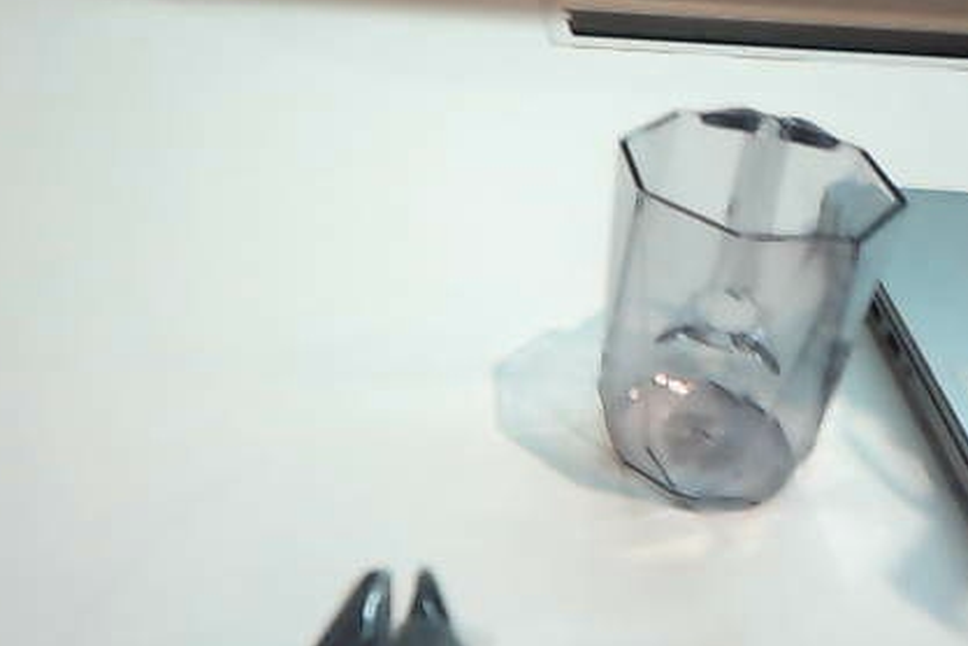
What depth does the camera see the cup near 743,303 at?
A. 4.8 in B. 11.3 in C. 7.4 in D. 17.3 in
B
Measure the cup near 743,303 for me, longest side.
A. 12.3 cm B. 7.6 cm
A
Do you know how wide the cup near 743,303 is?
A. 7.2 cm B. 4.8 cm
A
